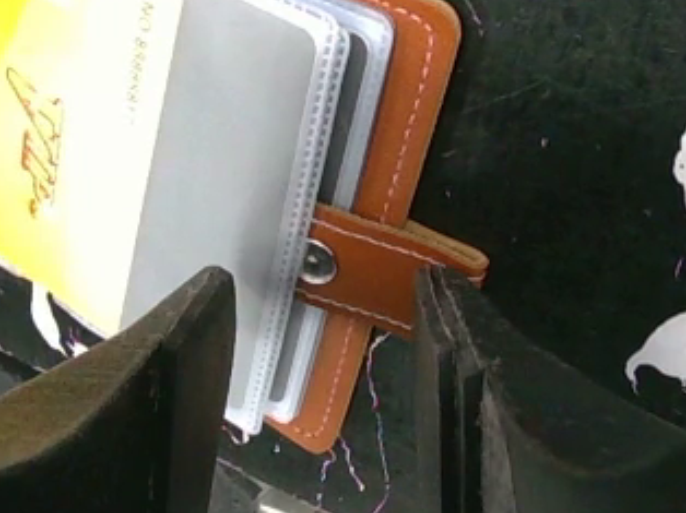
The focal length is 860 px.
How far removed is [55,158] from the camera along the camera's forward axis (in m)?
0.179

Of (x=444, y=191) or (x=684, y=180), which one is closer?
(x=684, y=180)

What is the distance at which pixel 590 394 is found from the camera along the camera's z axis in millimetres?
89

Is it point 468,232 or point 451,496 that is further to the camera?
point 468,232

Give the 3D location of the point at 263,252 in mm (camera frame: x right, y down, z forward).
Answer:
(-15, -1, 161)

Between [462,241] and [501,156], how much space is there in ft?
0.061

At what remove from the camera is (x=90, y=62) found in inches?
6.41

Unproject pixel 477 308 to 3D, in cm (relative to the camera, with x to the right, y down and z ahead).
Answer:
(1.9, 0.7, 11.9)

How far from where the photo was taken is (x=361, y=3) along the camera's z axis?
0.441 feet

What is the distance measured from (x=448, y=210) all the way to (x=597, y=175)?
27 mm

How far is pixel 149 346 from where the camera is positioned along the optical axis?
105 mm

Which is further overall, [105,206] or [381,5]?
[105,206]

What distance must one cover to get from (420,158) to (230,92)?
35 millimetres

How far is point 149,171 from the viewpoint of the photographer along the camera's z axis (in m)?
0.167

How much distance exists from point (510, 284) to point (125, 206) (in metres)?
0.078

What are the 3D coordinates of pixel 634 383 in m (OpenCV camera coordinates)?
(0.050, 0.021, 0.146)

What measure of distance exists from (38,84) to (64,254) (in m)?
0.039

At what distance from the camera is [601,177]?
131mm

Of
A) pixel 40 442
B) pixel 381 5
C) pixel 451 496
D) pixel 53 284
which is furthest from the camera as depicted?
pixel 53 284

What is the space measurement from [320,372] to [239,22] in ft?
0.236

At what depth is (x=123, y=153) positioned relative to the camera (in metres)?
0.168

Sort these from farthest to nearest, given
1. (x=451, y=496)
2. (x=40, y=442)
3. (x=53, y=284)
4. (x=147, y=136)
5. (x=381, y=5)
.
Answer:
1. (x=53, y=284)
2. (x=147, y=136)
3. (x=381, y=5)
4. (x=451, y=496)
5. (x=40, y=442)

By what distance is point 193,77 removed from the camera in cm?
15.2
